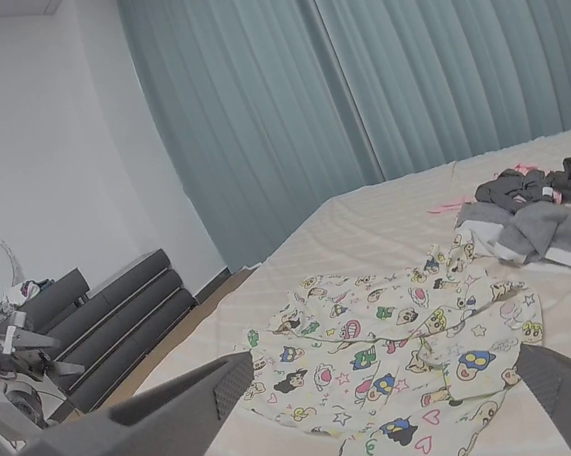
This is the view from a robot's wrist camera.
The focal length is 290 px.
1. Please tell me the depth of pixel (253, 28) as seen from the camera.
6 feet.
2. Please tell me the depth of pixel (459, 151) as seen from the camera.
5 feet.
3. Please tell me the depth of pixel (479, 41) as seen from the camera.
4 feet.
4. Please tell me the depth of pixel (420, 159) as seen from the camera.
5 feet.
